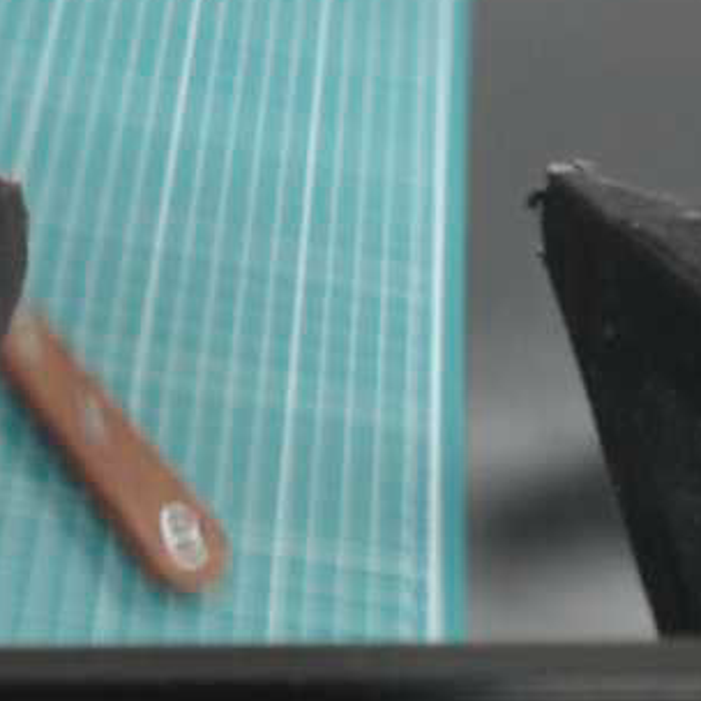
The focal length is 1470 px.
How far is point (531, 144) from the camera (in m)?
0.57
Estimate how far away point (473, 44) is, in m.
0.59
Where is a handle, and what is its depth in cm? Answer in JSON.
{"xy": [176, 540], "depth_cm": 43.3}
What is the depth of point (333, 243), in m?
0.52
